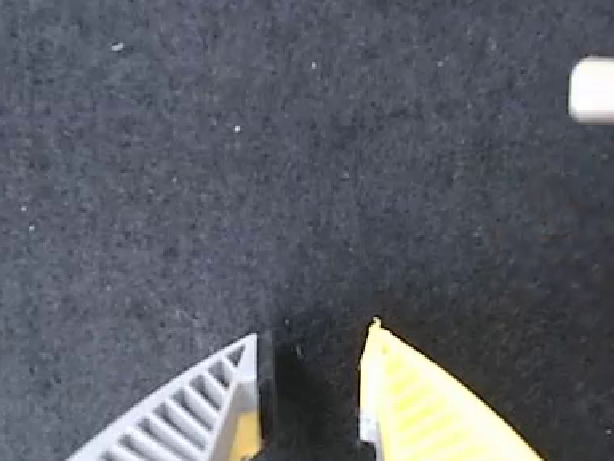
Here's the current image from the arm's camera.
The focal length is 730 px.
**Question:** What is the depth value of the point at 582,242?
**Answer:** 11.8 centimetres

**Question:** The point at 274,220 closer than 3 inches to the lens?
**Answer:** no

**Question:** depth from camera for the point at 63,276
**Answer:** 12.7 centimetres

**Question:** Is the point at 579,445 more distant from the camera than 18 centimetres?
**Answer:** no

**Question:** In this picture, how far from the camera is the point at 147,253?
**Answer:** 12.5 centimetres

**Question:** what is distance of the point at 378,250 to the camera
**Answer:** 12.1 centimetres

